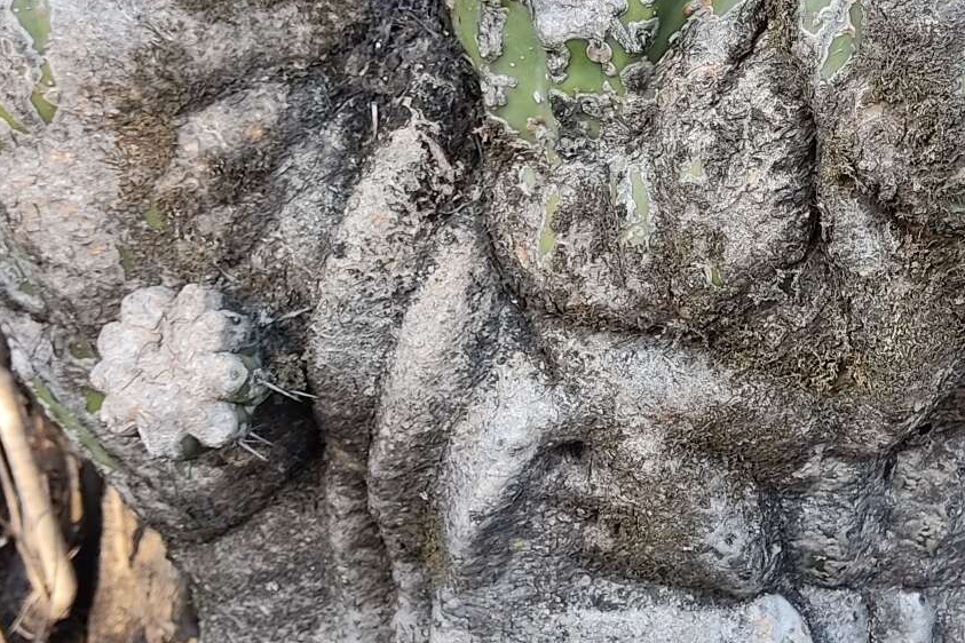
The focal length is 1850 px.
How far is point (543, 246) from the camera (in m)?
0.683
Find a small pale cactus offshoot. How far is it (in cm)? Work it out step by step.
Pixel: (175, 371)
Opposite edges: (171, 286), (178, 455)
Apparent size = sqrt((178 - 171)^2 + (455 - 286)^2) = 169 px
Actual size ≈ 6.4 cm
Distance from the camera = focal length * actual size / apparent size = 1850 * 6.4 / 169 = 70.1 cm
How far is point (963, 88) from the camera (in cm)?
59.6
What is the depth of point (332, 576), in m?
0.803
